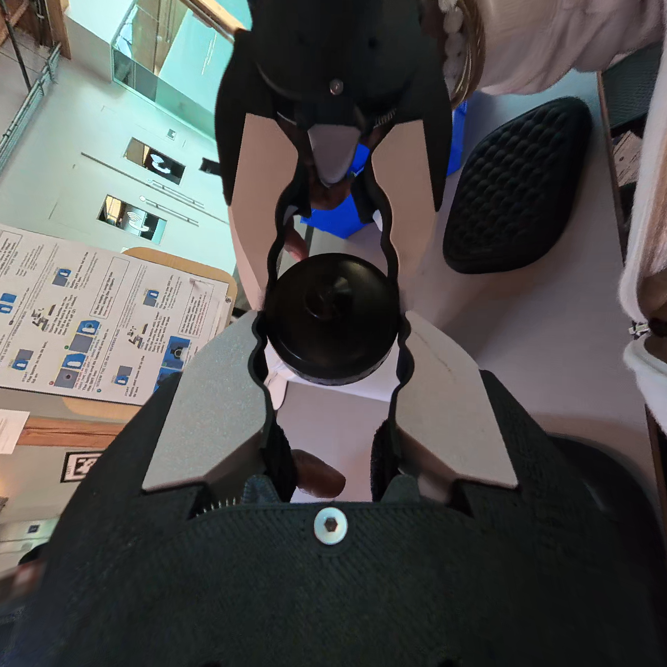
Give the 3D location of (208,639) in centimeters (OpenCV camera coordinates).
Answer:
(-1.7, 4.2, 3.8)

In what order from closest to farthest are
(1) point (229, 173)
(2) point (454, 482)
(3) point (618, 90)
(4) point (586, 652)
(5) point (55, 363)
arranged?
(4) point (586, 652)
(2) point (454, 482)
(1) point (229, 173)
(3) point (618, 90)
(5) point (55, 363)

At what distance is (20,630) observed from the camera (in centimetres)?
4.1

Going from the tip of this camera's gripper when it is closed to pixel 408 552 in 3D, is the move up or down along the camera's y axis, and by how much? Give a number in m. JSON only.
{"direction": "down", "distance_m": 0.046}

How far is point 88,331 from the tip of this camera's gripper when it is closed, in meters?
0.587

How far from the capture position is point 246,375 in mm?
87

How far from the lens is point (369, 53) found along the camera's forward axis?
11.9cm

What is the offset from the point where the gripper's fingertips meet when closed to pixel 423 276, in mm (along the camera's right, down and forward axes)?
(126, -69, 243)

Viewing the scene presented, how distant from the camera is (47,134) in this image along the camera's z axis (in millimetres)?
3730

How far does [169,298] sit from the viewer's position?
0.580 m

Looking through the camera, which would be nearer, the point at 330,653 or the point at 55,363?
the point at 330,653

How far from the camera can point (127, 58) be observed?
4.031 m

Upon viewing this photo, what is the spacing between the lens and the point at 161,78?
423.5cm

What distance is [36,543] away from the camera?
415.8cm

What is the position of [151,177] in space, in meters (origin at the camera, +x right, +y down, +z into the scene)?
(-2.880, -2.468, 4.424)

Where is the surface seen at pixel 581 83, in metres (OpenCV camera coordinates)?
(0.253, -0.254, 0.285)

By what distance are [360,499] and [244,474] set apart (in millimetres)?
354

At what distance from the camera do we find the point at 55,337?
49.8 cm

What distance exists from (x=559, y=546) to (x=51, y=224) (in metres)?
5.418

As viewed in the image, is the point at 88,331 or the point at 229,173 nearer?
the point at 229,173

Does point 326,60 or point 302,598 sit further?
point 326,60

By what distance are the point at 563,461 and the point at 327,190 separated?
17.2cm

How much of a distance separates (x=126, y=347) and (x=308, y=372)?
557 mm

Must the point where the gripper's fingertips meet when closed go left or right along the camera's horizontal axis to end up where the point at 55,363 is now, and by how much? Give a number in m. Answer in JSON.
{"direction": "left", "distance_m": 0.486}

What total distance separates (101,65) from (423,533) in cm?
655.6

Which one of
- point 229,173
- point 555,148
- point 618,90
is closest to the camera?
point 229,173

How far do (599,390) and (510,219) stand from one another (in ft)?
0.584
